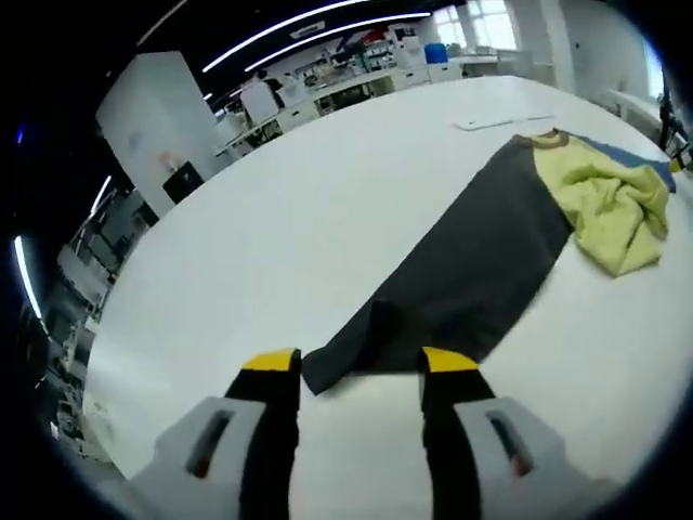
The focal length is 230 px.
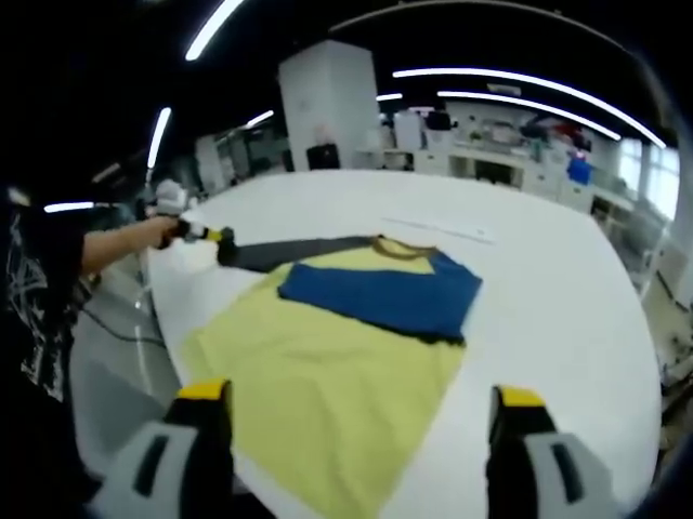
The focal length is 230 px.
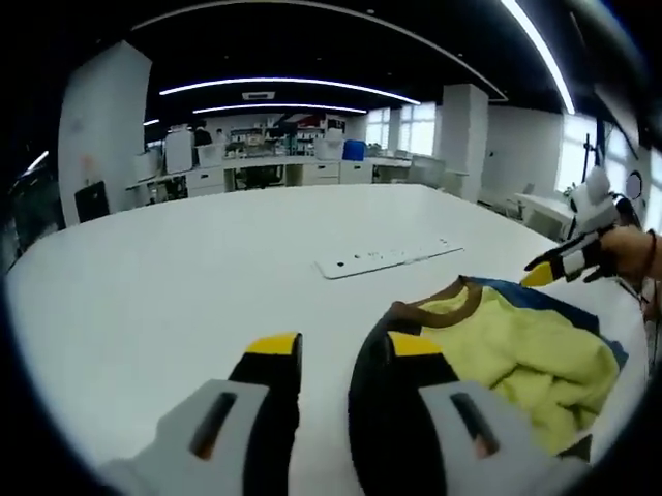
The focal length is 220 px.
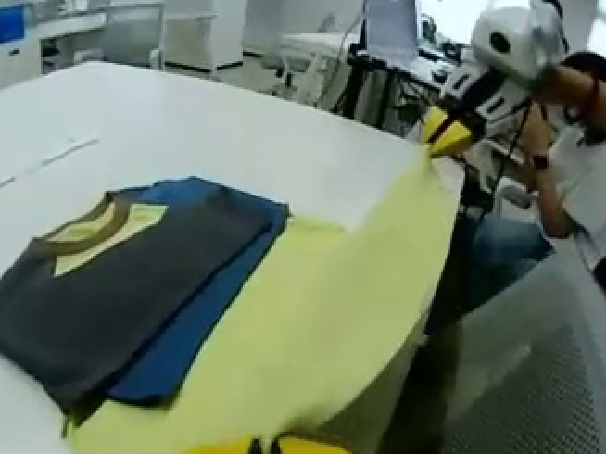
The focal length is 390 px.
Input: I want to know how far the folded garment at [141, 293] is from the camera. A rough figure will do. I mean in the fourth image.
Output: About 33 cm.
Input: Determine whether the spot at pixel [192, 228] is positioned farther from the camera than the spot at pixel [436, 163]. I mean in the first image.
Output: Yes.
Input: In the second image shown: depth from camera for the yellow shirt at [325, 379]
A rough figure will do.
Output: Approximately 24 cm.
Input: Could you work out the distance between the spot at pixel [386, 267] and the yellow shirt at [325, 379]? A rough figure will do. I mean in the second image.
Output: Somewhere around 22 cm.
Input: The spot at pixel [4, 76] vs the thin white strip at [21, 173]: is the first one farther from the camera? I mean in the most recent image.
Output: Yes.
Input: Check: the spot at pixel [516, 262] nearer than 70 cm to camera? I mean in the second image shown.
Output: Yes.
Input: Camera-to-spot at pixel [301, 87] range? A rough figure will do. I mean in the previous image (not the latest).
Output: The depth is 481 cm.
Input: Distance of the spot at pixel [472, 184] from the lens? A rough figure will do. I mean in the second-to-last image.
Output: Approximately 382 cm.
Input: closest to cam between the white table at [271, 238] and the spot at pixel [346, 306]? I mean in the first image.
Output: I'd say the spot at pixel [346, 306].
